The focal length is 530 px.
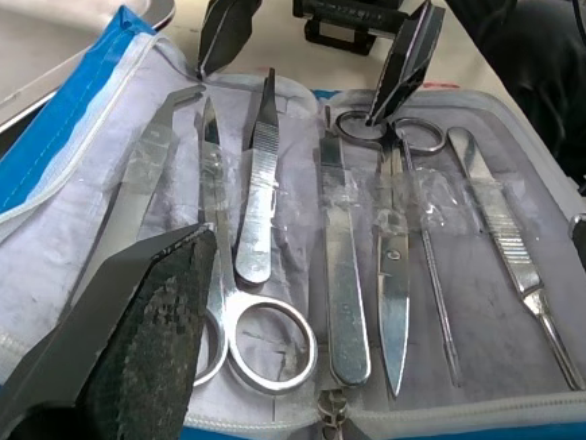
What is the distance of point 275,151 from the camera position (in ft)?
0.64

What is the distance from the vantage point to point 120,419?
6.5 cm

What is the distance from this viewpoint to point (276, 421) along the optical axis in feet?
0.42

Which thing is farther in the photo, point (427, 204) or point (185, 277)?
point (427, 204)

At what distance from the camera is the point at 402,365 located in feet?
0.46

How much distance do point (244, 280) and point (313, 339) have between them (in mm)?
26

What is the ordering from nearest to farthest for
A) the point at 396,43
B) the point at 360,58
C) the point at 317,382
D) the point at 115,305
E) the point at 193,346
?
the point at 115,305, the point at 193,346, the point at 317,382, the point at 396,43, the point at 360,58

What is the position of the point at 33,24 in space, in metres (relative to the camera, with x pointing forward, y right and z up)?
(0.272, -0.131, 0.098)

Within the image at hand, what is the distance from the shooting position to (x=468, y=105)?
0.812 ft

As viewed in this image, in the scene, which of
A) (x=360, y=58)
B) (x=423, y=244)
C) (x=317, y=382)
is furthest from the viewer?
(x=360, y=58)

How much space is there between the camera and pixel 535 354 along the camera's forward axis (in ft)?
0.48

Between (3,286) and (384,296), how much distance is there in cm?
9.6

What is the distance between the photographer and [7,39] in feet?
0.85

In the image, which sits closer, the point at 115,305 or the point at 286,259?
the point at 115,305

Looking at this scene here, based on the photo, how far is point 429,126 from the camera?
0.23 metres

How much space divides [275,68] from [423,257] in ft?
0.45

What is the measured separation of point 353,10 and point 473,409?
201mm

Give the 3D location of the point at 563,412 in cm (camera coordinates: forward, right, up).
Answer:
(13.0, 6.8, -4.9)

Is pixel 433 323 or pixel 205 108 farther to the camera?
pixel 205 108

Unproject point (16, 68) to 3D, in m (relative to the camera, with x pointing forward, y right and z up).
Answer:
(0.240, -0.121, 0.067)

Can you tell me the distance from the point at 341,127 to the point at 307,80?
4.6 cm

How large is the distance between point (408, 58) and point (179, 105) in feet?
0.31

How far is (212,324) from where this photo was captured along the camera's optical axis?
14.2cm
